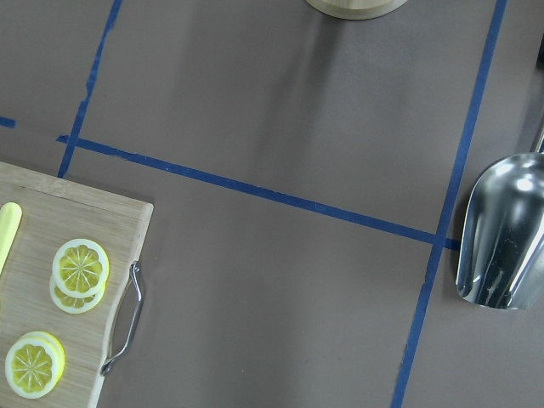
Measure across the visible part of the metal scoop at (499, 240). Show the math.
Actual span: about 13.5 cm
Opposite edges: (499, 161), (499, 308)
Span in the image = 308 - 161 = 147 px
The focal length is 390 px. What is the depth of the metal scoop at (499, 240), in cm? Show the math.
Depth = focal length * actual span / span in the image = 390 * 13.5 / 147 = 35.8 cm
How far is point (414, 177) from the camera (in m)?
0.397
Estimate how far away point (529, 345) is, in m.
0.375
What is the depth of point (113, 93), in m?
0.432
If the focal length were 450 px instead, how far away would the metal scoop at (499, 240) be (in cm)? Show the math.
Depth = focal length * actual span / span in the image = 450 * 13.5 / 147 = 41.3 cm
